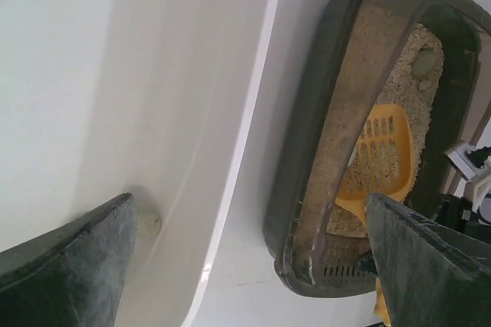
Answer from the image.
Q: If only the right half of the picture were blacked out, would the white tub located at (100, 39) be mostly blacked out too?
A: no
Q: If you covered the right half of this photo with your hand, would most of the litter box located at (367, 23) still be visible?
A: no
